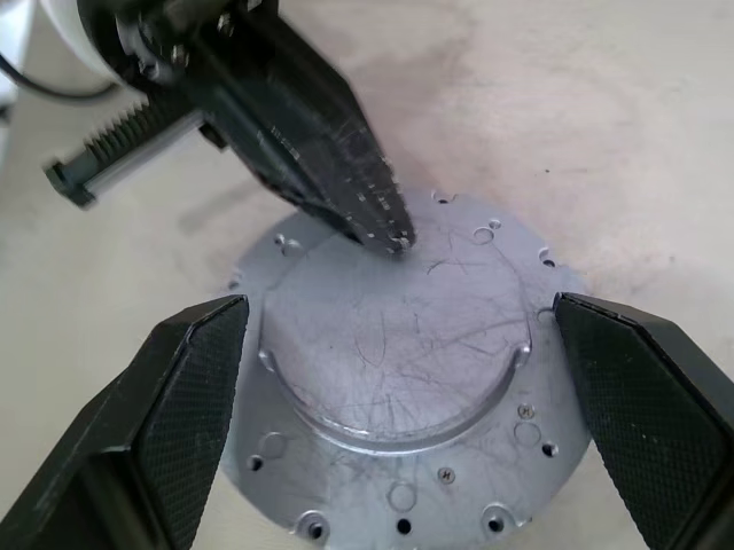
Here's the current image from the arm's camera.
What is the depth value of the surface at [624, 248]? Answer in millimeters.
136 mm.
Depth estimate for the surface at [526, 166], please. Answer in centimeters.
The camera is 15.7 cm from the surface at [526, 166].
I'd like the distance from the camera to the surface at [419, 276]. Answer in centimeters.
Somewhere near 10.8 cm.
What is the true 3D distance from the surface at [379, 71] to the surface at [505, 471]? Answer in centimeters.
It's about 16.8 cm.
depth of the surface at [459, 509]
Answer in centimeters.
8.2 cm.
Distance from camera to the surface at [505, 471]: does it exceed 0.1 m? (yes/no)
No.
